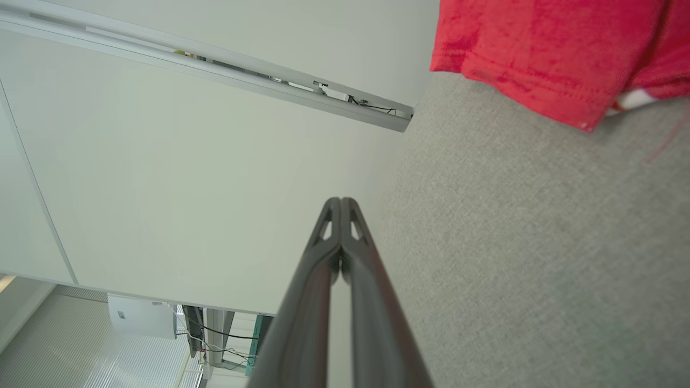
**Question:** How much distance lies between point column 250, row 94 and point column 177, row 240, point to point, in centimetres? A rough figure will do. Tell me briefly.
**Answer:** Around 61 cm.

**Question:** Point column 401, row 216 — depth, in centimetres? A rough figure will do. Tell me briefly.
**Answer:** Approximately 31 cm.

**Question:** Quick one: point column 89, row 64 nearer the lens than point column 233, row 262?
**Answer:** yes

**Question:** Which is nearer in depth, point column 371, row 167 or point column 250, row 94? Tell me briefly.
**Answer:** point column 250, row 94

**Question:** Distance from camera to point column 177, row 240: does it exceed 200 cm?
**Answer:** no

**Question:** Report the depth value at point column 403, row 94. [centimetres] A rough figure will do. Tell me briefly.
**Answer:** About 65 cm from the camera.

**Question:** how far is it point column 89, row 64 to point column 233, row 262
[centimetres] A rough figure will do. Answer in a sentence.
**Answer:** I get 72 cm.

